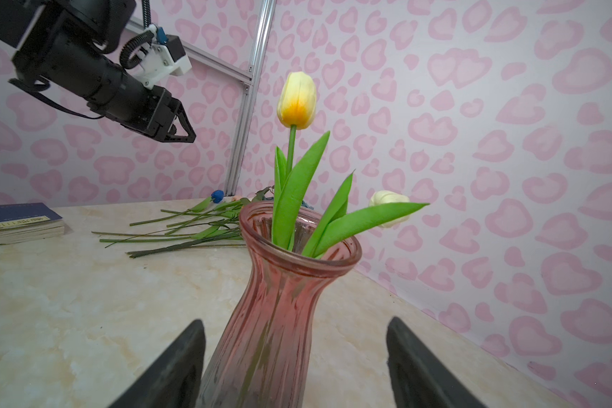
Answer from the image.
estimated width of the yellow tulip near (300,94):
3.0 cm
longest side of the yellow tulip near (300,94):
4.4 cm
3D dist the dark blue book near (34,219) to the yellow tulip near (300,94):
52.0 cm
